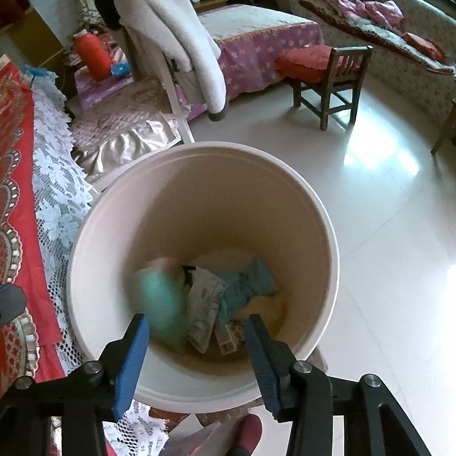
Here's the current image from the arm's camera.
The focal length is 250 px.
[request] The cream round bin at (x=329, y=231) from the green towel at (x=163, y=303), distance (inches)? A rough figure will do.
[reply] About 10 inches
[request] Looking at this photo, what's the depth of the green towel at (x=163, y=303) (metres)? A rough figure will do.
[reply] About 0.36 metres
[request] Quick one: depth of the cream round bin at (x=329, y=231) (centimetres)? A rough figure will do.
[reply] About 18 centimetres
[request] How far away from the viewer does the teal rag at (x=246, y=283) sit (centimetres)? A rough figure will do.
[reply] About 39 centimetres
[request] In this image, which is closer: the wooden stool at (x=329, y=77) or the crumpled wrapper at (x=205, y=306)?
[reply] The crumpled wrapper
